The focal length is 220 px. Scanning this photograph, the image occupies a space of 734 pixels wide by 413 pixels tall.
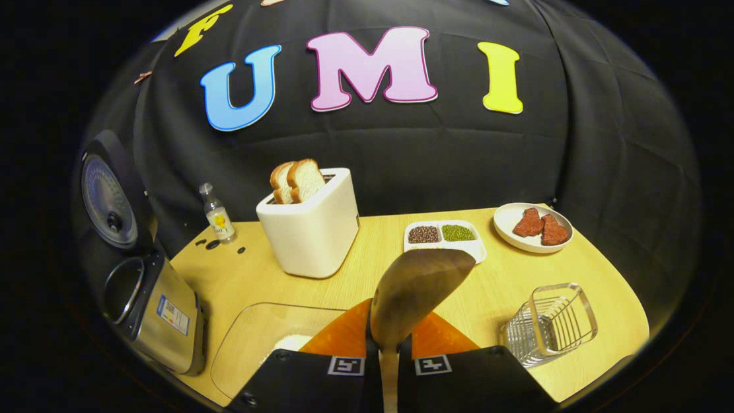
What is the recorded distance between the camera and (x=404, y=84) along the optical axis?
1.652 ft

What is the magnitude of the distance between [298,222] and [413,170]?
0.428 meters

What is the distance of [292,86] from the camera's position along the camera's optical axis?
495 mm

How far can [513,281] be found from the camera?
27.5cm

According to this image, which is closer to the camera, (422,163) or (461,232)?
(461,232)

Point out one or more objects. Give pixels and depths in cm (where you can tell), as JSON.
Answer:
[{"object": "glass container", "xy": [260, 335]}, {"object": "chopstick holder", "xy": [550, 324]}, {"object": "wooden spoon", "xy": [419, 281], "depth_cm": 6.9}, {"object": "table", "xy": [503, 275], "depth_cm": 29.6}]

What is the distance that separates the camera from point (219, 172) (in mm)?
587

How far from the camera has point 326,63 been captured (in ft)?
1.522

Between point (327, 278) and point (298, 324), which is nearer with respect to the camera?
point (298, 324)

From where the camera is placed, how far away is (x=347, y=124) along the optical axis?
0.561 meters

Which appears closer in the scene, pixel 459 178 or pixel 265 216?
pixel 265 216

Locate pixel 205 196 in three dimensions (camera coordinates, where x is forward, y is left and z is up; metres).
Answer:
(0.456, 0.445, 0.031)

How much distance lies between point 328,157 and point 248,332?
0.537 metres

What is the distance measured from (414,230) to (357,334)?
0.388m

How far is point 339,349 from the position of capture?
0.074m

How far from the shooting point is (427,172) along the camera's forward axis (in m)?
0.629

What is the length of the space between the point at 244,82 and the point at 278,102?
15.6 cm

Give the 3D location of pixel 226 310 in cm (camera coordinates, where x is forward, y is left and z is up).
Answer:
(30.1, 28.2, -22.6)
